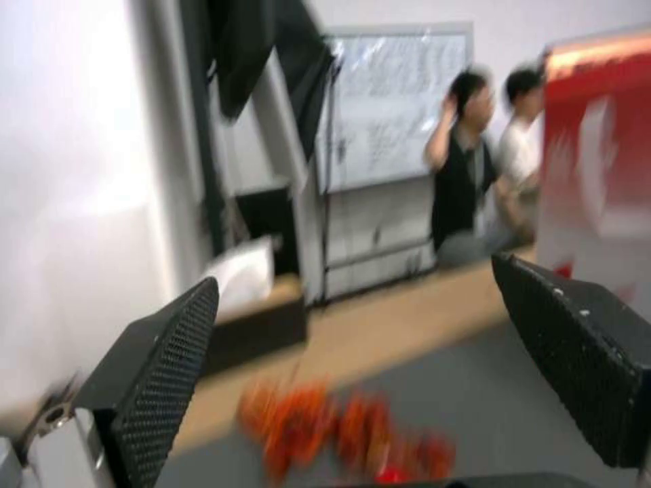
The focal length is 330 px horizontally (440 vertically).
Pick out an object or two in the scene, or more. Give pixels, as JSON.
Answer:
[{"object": "scraps", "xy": [325, 421]}]

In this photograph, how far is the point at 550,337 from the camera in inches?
3.56
